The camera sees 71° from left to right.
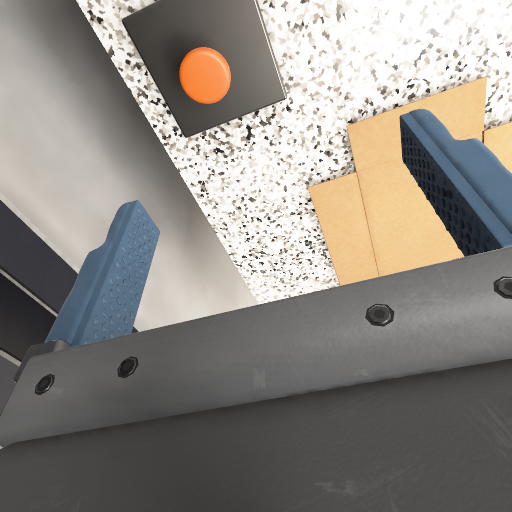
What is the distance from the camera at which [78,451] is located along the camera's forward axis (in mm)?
62

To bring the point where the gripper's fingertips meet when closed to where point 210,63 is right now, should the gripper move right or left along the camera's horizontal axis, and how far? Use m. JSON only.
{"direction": "left", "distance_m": 0.042}

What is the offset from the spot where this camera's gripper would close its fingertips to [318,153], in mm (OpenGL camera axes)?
(69, 88, -264)

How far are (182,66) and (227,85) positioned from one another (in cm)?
4.0

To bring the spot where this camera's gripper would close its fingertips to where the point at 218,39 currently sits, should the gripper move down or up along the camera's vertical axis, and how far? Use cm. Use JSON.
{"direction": "up", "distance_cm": 16.7}

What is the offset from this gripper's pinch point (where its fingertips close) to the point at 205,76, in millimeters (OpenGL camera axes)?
(-47, 121, -152)

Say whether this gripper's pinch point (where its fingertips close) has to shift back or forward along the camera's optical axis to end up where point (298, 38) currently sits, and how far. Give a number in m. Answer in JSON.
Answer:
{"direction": "forward", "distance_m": 0.184}

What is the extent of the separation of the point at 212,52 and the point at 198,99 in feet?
0.13

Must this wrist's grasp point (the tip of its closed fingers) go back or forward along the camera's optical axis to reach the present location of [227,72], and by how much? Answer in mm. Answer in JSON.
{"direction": "forward", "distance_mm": 151}

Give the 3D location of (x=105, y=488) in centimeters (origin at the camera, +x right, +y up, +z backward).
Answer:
(-2.4, -3.6, -5.6)

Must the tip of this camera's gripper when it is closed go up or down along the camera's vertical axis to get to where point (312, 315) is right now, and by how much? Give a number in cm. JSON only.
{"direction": "down", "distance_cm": 4.3}

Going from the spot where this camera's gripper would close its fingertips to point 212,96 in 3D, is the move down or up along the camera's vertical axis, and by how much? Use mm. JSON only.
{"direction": "up", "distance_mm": 109}

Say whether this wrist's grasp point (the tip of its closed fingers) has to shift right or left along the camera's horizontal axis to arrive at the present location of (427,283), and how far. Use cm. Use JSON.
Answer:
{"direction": "right", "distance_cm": 2.6}

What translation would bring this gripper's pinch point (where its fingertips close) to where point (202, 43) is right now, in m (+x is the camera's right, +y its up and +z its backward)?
(-0.054, 0.165, -0.178)

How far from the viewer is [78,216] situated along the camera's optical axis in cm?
65.4

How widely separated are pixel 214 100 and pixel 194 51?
0.134ft

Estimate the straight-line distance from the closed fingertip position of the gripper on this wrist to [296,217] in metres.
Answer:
0.33

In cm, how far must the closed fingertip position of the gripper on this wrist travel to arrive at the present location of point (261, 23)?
24.3

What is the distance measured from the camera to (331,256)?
518mm

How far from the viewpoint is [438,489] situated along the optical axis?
0.138 feet
